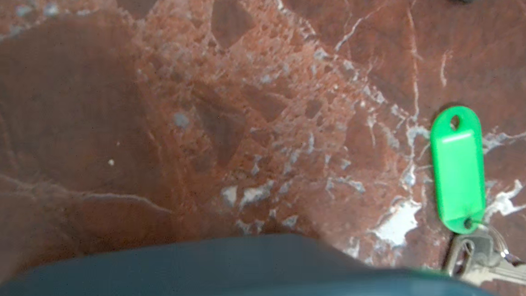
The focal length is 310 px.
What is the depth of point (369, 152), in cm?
12.0
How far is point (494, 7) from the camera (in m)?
0.122
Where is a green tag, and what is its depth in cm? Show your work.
Pixel: (456, 131)
Edge pixels: (453, 106), (463, 233)
Size in pixels = √((463 - 453)² + (233 - 106)²) = 127 px
True size ≈ 4.9 cm
Depth = focal length · true size / size in pixels = 310 · 4.9 / 127 = 12.0 cm
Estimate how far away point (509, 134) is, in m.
0.130
